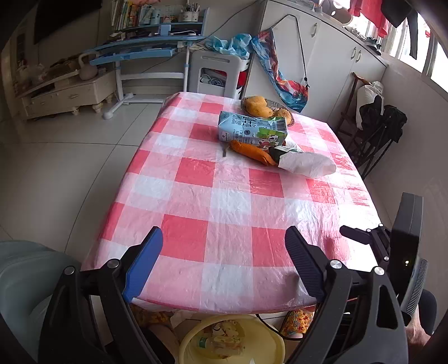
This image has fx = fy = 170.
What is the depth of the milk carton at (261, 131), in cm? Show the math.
Physical span ≈ 12.2 cm
Endpoints: (217, 126), (287, 134)
Apparent span = sqrt((287 - 217)^2 + (134 - 126)^2) = 70 px
Distance = focal length * physical span / apparent span = 170 * 12.2 / 70 = 29.6 cm
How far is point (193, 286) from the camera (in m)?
0.155
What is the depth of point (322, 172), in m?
0.255
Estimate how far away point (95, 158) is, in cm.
78.4
